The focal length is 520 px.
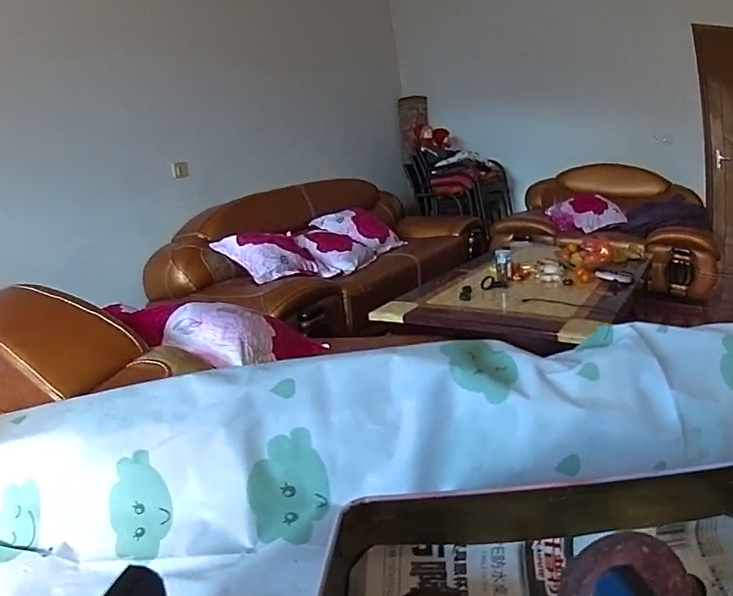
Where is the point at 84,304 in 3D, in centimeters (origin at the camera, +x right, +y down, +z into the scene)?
(-69.4, -1.7, 115.3)

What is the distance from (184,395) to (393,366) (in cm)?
12.6

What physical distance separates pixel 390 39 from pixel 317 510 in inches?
194.91

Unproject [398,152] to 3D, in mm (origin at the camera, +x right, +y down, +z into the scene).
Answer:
(274, -1325, 4547)

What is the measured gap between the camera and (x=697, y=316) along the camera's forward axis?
8.702 ft

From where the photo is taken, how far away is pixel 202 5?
9.058 feet

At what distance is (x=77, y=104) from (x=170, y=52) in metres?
0.685

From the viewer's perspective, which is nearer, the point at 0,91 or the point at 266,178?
the point at 0,91

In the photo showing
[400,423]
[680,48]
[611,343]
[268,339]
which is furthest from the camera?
[680,48]

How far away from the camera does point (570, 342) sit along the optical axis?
132.4 centimetres

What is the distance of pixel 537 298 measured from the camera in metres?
1.679

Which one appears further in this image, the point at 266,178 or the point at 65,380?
the point at 266,178

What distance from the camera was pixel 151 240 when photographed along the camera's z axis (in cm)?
259.4

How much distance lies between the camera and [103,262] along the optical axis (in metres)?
2.350

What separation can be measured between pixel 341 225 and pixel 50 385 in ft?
7.443

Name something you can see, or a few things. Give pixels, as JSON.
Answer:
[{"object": "pink-rimmed tray", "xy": [339, 572]}, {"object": "round purple fruit", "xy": [584, 584]}]

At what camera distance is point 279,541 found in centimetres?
22.9

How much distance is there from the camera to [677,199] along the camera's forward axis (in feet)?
10.539
